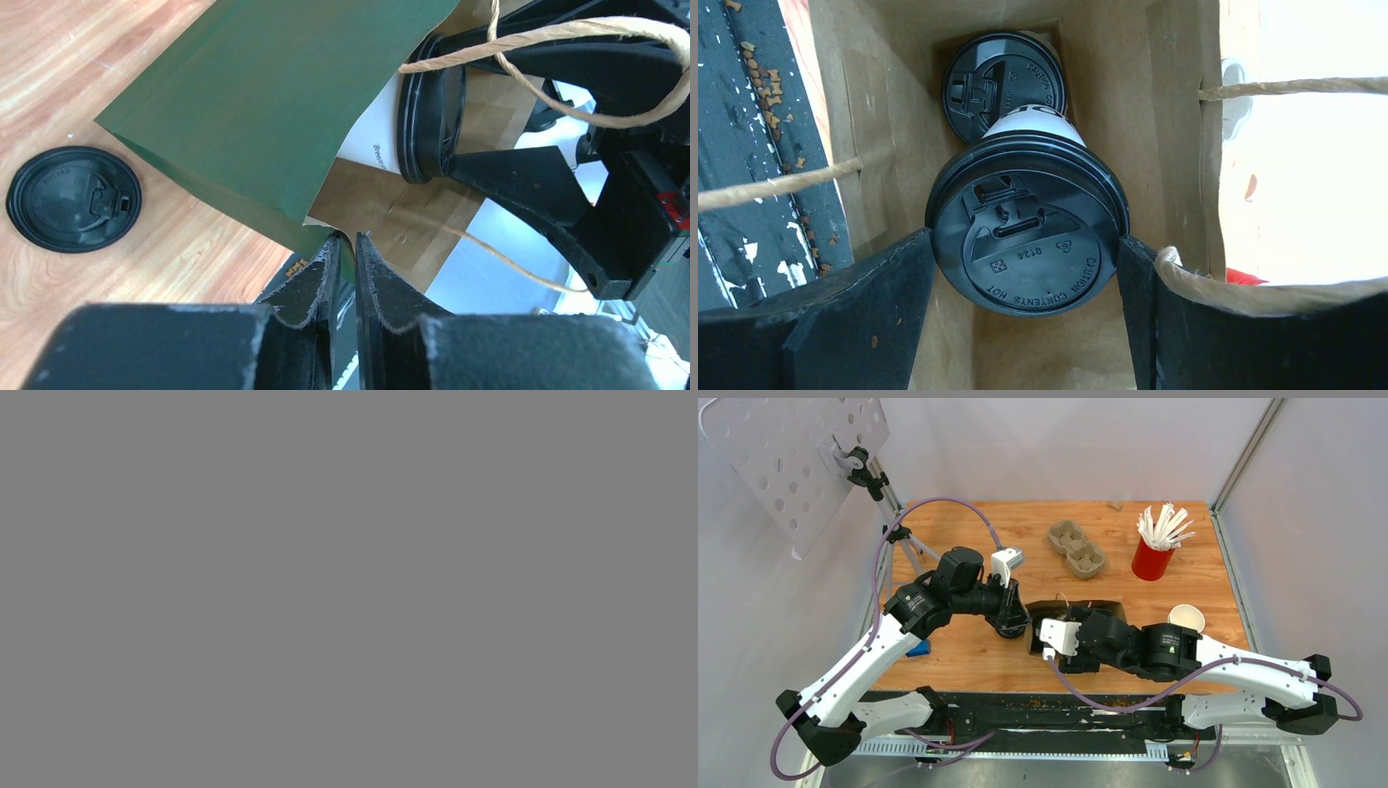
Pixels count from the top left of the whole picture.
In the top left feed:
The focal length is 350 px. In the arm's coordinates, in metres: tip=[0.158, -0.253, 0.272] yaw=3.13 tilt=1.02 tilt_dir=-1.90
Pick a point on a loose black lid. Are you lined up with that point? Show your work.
Loose black lid: at (73, 199)
Where the gripper would land if it went straight down: (238, 224)
Offset right in the picture ≈ -0.143 m
Offset up in the picture ≈ 0.022 m
Picture right, in the arm's axes = (cos(yaw), sin(yaw)) = (cos(3.13), sin(3.13)) = (-1.000, 0.012)
Picture up, in the arm's axes = (-sin(yaw), cos(yaw)) = (-0.012, -1.000)
Move = offset right · picture right + offset up · picture up = -0.143 · (-1.000, 0.012) + 0.022 · (-0.012, -1.000) = (0.143, -0.024) m
Target = tip + move = (0.158, -0.253) + (0.143, -0.024) = (0.301, -0.277) m
Distance to move = √(0.143² + (-0.024)²) = 0.145 m
Lined up (within 0.02 m)? 0.145 ≥ 0.02, so no
